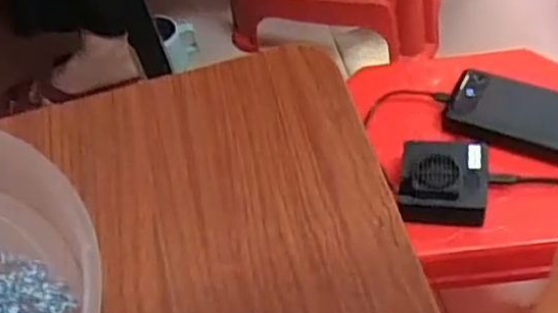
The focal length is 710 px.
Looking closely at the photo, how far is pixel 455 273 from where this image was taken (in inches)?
24.37

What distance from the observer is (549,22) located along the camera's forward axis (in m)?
1.16

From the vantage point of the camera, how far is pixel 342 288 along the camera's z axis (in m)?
0.31

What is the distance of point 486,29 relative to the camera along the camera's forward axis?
1.20 metres

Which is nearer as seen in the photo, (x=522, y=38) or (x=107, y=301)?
(x=107, y=301)

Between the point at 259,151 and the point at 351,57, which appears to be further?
the point at 351,57

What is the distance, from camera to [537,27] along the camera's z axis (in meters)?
1.17

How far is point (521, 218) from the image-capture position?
2.002 feet

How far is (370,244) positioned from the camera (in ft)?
1.06

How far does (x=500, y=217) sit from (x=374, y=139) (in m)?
0.15

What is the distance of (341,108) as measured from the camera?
37.8 centimetres

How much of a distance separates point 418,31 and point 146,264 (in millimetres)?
849

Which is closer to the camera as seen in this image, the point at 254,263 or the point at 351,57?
the point at 254,263

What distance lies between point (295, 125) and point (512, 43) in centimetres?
93.6

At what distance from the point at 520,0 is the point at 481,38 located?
0.288 feet

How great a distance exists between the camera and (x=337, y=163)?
1.167 feet

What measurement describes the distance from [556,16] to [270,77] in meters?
0.92

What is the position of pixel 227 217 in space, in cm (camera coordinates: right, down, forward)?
(-2.5, 3.0, 34.2)

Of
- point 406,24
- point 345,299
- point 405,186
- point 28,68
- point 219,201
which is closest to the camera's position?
point 345,299

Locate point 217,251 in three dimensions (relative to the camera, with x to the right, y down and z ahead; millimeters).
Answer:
(-29, 45, 332)

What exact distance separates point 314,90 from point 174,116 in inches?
3.00

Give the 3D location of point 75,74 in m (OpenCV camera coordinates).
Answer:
(-0.305, -0.122, 1.086)

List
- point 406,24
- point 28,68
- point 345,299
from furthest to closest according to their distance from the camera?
point 28,68 → point 406,24 → point 345,299
